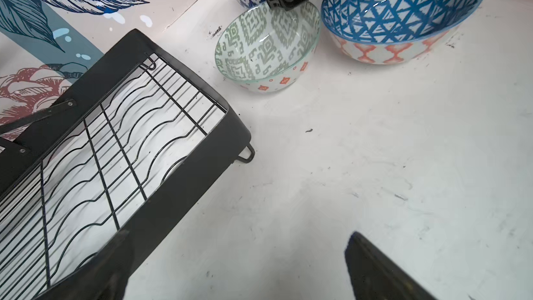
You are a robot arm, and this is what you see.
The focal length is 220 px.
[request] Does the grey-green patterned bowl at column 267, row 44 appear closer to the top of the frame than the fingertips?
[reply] Yes.
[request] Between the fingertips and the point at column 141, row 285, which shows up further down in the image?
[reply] In the image, the point at column 141, row 285 appears further down.
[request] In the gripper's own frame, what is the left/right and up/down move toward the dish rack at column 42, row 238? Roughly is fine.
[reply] The in-plane displacement from the gripper axis to the dish rack at column 42, row 238 amounts to 235 millimetres to the left and 154 millimetres down.
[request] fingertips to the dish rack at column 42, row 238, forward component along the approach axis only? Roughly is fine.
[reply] 116 millimetres in the pointing direction.
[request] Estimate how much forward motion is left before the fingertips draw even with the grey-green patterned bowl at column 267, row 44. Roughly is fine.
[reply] Approx. 241 millimetres.
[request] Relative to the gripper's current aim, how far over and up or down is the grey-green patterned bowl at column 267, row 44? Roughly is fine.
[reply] 45 millimetres to the right and 40 millimetres up in the tool frame.
